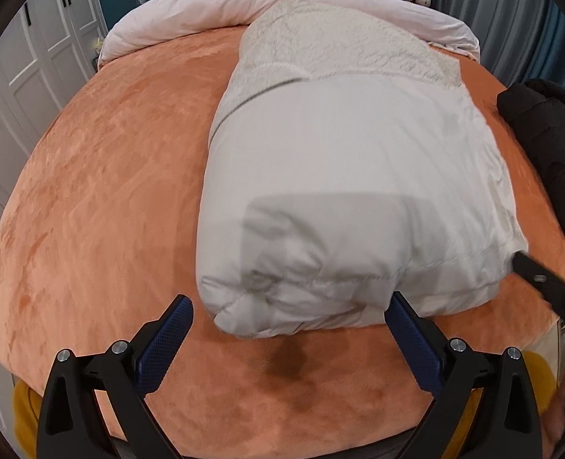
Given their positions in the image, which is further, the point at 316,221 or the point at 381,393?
the point at 381,393

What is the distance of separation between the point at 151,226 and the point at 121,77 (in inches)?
24.37

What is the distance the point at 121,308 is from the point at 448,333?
283mm

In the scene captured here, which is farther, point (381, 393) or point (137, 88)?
point (137, 88)

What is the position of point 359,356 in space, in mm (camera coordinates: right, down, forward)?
(53, 89, 141)

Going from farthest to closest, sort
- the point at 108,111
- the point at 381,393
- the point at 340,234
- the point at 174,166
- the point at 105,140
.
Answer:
the point at 108,111, the point at 105,140, the point at 174,166, the point at 381,393, the point at 340,234

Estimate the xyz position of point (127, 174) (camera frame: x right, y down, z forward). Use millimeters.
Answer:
(-202, -72, 249)

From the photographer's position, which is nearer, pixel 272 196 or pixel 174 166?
pixel 272 196

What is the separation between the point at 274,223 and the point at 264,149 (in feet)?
0.129

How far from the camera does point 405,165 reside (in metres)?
0.101

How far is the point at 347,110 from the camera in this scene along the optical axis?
114mm

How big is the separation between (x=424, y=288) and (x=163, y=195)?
24.9 cm

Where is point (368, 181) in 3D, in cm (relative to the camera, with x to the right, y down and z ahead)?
(3.7, -2.1, 9.6)

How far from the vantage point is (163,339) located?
77 millimetres

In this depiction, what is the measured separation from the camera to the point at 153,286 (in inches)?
7.10

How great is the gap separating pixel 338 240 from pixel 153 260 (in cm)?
17.5

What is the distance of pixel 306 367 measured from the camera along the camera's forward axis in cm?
14.1

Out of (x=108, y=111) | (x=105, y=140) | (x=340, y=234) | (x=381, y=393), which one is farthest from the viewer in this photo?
(x=108, y=111)

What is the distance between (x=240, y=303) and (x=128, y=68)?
2.709 feet

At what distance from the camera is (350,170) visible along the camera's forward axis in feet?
0.321

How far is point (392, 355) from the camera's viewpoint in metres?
0.139

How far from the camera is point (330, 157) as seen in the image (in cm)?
10.1

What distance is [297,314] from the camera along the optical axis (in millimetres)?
114
